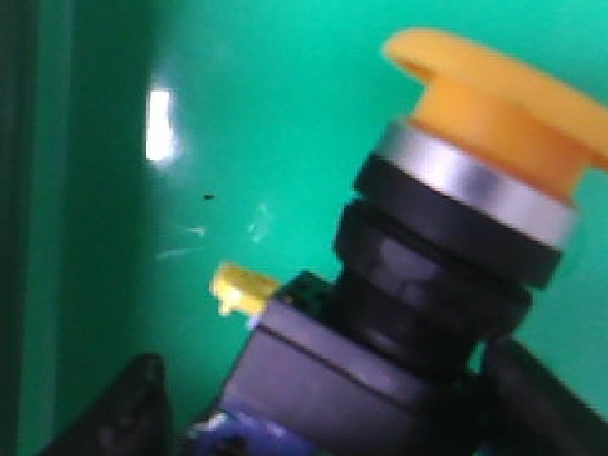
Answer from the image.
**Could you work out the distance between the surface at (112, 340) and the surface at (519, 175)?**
10.9 cm.

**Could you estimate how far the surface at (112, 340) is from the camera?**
18.0 cm.

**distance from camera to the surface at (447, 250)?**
10.1 cm.

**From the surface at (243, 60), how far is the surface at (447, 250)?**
8.9 cm.

